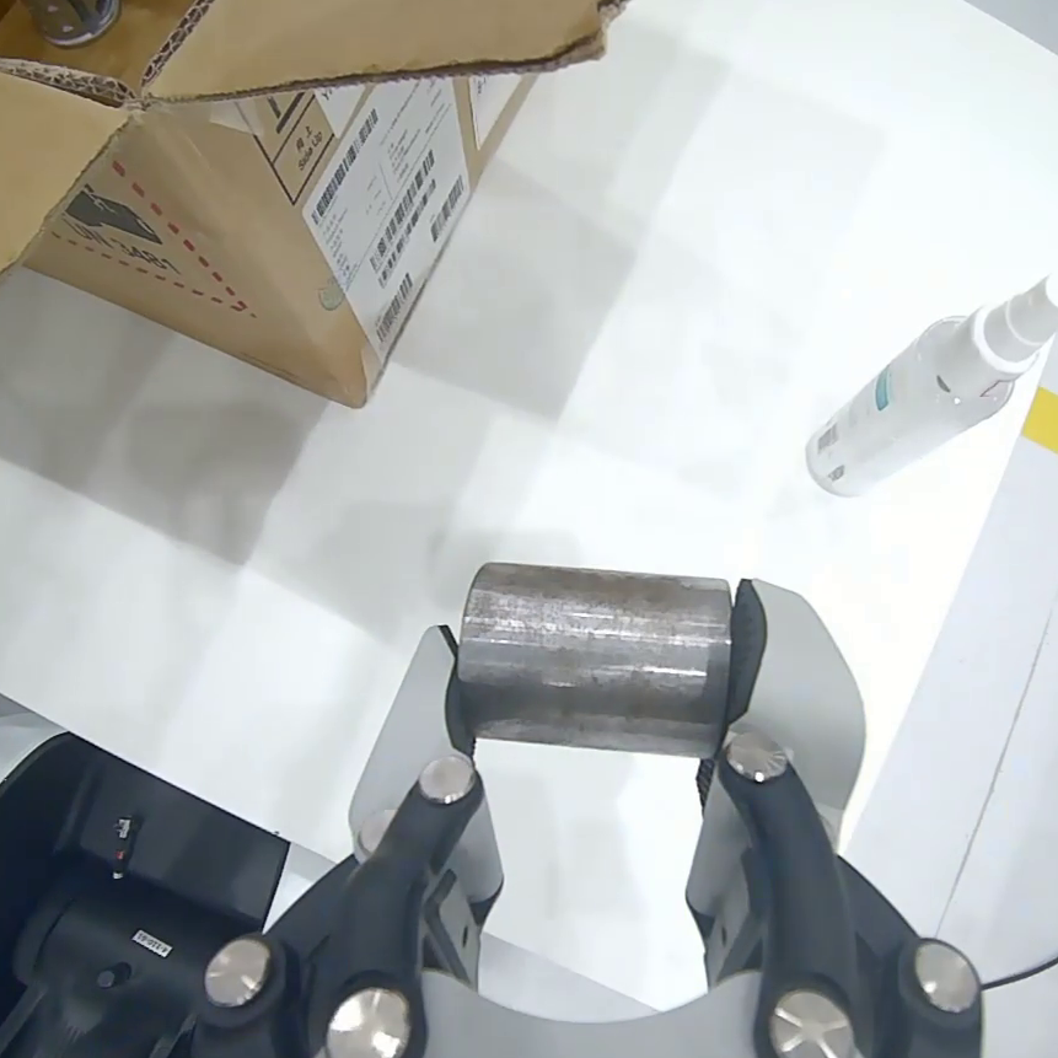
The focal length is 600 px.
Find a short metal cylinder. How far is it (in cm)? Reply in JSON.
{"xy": [599, 671], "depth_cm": 10.6}
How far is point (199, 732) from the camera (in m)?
0.270
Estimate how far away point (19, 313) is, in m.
0.272
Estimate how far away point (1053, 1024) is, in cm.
88.0
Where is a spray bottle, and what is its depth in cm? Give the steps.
Position in the image: (930, 392)
Edge pixels: (919, 337), (973, 427)
Span in pixels = sqrt((973 - 919)**2 + (427 - 337)**2) = 105 px
Physical span ~ 3.8 cm
Distance = focal length * physical span / span in pixels = 600 * 3.8 / 105 = 21.7 cm
